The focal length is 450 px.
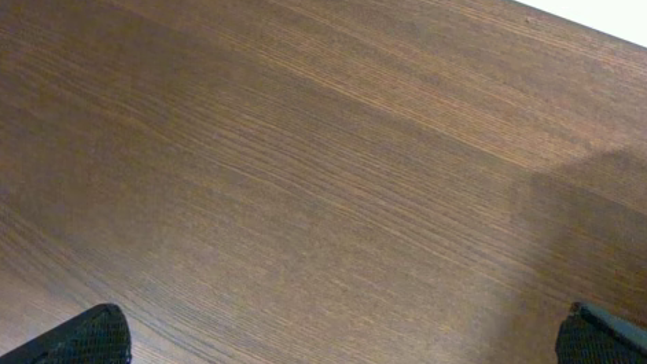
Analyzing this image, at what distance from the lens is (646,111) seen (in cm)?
38.7

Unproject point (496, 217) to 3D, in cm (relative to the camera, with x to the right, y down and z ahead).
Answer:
(15.5, 3.2, 39.1)

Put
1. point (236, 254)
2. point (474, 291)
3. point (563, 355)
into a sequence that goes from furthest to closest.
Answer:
point (236, 254)
point (474, 291)
point (563, 355)

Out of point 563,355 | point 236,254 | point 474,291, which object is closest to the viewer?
point 563,355

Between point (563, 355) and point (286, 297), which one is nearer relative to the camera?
point (563, 355)

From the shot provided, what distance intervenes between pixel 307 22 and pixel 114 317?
0.389m

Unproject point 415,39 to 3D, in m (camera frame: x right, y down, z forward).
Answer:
(0.089, -0.138, 0.421)

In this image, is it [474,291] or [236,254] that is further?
[236,254]

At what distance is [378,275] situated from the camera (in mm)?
397

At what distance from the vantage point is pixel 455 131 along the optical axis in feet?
1.329

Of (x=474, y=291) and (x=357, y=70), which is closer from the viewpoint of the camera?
(x=474, y=291)

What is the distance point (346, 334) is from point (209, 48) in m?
0.300

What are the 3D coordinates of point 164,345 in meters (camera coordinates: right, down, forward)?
(-0.141, 0.145, 0.410)

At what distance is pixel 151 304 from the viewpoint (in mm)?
417

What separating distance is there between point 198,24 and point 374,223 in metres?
0.263

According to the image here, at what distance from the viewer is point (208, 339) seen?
0.407 metres

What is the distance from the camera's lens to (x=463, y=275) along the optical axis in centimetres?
38.8

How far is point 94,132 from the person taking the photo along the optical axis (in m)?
0.446

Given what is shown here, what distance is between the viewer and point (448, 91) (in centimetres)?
41.1

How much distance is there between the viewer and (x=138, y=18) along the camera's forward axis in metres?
0.457

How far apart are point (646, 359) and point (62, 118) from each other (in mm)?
500

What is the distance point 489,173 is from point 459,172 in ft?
0.090

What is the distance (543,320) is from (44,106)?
51.1cm
